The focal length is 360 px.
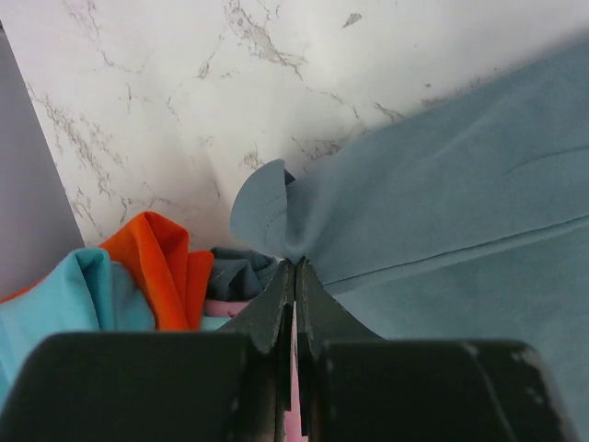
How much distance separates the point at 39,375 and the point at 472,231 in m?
0.206

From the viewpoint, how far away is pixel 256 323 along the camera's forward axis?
84 mm

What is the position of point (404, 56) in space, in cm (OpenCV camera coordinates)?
(6.3, -10.0, 21.6)

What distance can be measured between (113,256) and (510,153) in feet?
0.819

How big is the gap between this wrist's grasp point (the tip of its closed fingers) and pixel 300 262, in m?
0.010

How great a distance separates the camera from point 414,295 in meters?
0.215

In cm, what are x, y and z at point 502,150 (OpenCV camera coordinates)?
(11.2, -4.0, 19.9)

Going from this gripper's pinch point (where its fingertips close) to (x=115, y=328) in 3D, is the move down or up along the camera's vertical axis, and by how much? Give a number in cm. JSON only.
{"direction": "down", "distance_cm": 4.0}

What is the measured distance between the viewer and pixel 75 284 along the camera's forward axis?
190mm

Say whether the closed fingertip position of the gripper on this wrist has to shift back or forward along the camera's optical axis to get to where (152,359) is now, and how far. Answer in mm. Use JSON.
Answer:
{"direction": "back", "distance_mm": 117}

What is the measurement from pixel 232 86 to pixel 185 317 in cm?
16.1

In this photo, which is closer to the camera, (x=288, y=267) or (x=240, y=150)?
(x=288, y=267)

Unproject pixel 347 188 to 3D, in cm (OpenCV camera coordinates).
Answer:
(2.9, -2.1, 21.8)

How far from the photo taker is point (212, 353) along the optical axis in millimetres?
33

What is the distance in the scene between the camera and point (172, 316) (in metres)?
0.205

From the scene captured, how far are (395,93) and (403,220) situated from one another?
0.080 metres

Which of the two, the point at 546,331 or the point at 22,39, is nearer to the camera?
the point at 546,331

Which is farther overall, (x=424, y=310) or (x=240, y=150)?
(x=240, y=150)

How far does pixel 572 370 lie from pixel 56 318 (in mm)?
299

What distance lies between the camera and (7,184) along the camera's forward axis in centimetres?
34.4

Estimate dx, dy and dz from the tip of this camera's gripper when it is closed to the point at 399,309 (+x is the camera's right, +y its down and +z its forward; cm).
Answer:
(6.2, 3.4, 6.9)

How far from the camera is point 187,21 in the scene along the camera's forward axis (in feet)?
0.850

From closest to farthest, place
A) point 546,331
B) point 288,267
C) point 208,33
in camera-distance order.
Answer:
point 288,267
point 546,331
point 208,33

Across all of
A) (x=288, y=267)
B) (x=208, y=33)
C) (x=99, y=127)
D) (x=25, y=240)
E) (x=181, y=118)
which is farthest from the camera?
(x=25, y=240)

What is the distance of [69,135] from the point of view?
31.7 centimetres

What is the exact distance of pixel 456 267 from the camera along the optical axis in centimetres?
20.6

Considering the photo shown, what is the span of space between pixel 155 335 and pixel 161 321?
0.192m
